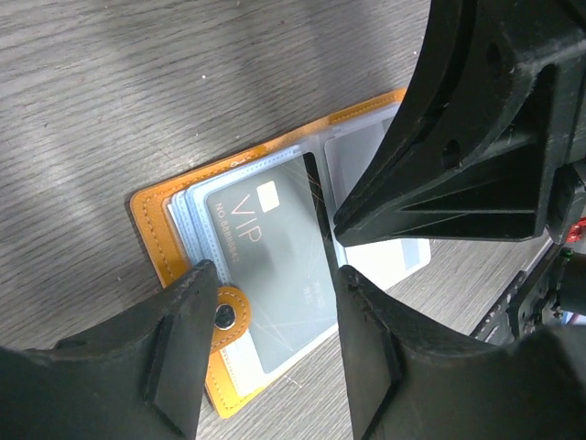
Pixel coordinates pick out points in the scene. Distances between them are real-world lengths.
Operator: How distant is point (363,281) from point (297,189)?
Robot: 60 millimetres
Operator: How distant is point (102,26) from point (48,236)?
Robot: 68 millimetres
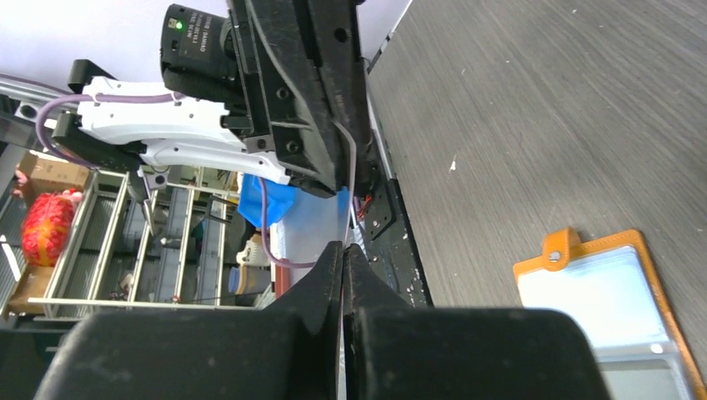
Operator: How distant is point (54,135) from point (62,25)?
Robot: 397 millimetres
Operator: How distant is point (136,117) from point (673,41)?
Robot: 466 millimetres
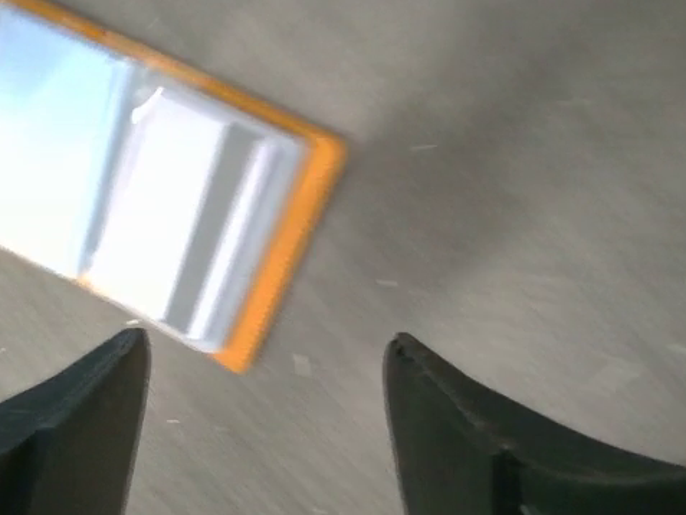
Operator: How distant is point (653,111) from point (190,459)?
Robot: 229 millimetres
Operator: How distant is point (498,347) from point (551,461)?
Robot: 166 millimetres
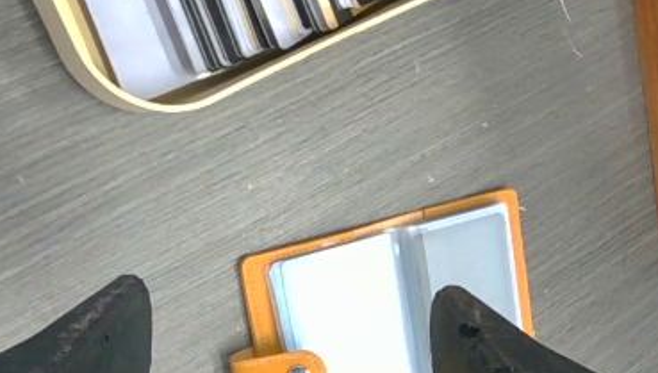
Operator: How distant is point (195,52) from point (400,70)?
Robot: 118 millimetres
Operator: How distant is point (651,41) from point (104,254)?
Robot: 331 millimetres
